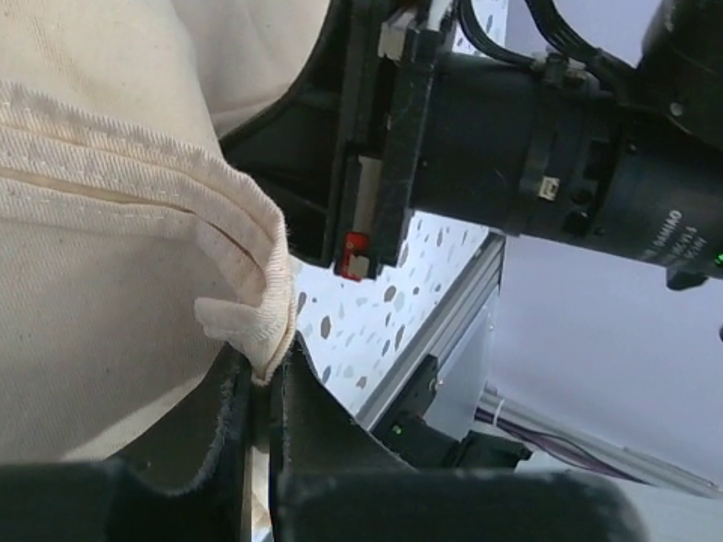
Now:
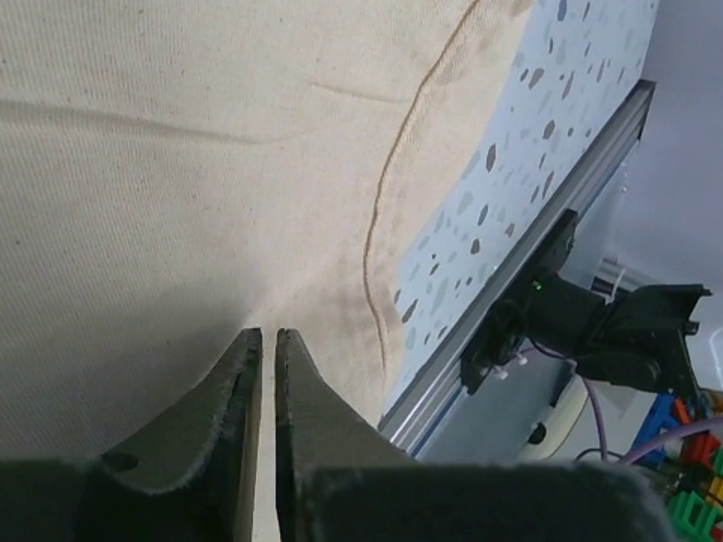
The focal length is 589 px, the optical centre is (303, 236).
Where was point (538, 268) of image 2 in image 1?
[399, 412]
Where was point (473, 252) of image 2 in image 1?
hidden
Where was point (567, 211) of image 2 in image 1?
[427, 356]
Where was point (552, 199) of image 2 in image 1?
[408, 348]
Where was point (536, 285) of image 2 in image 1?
[397, 429]
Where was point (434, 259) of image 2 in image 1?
hidden
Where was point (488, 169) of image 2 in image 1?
[325, 336]
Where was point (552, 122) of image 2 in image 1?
[391, 287]
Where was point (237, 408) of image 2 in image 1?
on the gripper
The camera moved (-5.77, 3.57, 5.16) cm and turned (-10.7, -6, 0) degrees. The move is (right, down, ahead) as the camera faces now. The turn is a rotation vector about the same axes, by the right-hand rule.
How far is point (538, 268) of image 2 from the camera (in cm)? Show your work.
Match in image 1: (399, 412)
Lens distortion: small
With the camera's turn undone = (399, 412) rotated by (10.7, 6, 0) degrees = (459, 300)
Disparity in x = 459 − 538 = -79 px
Pixels from centre = 459 − 303 = 156 px
Depth = (focal length × move right − pixels from centre × move ahead) ÷ disparity = (589 × (-5.77) − 156 × 5.16) ÷ (-79) = (-3398.53 − 804.96) ÷ (-79) = -4203.49 ÷ (-79) = 53.2 cm
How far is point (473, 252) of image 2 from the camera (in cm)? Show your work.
Match in image 1: hidden, so can't triangulate
Depth by eye ≈ 41.2 cm
